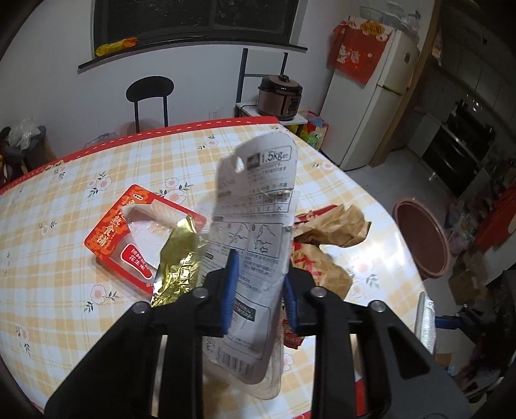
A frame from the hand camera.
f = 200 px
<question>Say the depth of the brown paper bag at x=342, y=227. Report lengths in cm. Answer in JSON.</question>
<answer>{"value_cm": 19.9}</answer>
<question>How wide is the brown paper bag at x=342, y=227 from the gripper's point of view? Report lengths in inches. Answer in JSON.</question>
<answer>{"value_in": 1.6}</answer>
